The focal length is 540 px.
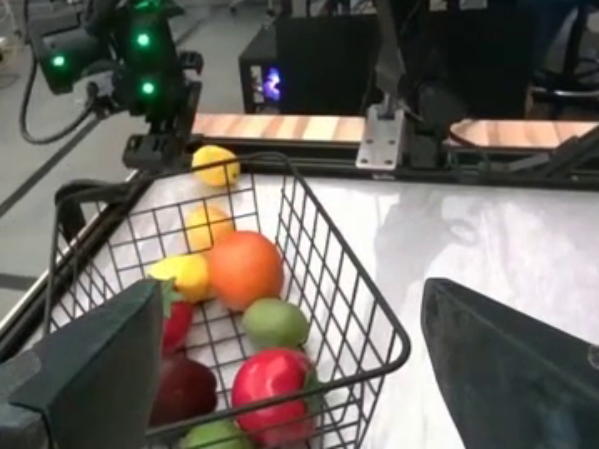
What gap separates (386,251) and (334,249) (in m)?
0.055

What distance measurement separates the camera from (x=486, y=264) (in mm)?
571

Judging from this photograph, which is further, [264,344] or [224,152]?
[224,152]

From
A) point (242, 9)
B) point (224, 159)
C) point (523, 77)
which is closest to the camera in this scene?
point (224, 159)

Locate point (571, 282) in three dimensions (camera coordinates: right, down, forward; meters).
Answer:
(0.258, 0.056, 0.546)

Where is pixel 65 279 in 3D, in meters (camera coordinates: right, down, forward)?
(-0.257, 0.061, 0.571)

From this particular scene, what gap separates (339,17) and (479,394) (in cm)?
181.0

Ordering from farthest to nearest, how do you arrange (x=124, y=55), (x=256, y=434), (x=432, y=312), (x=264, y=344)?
(x=124, y=55) > (x=264, y=344) > (x=256, y=434) > (x=432, y=312)

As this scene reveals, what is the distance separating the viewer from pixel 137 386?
0.280ft

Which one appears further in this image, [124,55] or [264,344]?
[124,55]

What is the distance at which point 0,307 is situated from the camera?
178.8cm

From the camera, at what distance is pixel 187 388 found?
382 millimetres

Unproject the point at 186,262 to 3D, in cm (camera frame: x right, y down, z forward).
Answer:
(-10.8, 3.6, 50.2)

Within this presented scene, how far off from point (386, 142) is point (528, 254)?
9.97 inches

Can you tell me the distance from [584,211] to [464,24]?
121.0cm

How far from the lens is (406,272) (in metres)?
0.567

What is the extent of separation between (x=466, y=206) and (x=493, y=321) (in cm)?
59.0

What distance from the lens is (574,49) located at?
2603 mm

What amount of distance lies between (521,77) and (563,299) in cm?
144.7

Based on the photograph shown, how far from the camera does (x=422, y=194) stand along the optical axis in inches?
26.83

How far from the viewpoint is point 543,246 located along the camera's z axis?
591 millimetres

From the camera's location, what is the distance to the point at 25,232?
2158 mm

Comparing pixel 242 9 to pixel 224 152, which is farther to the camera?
pixel 242 9
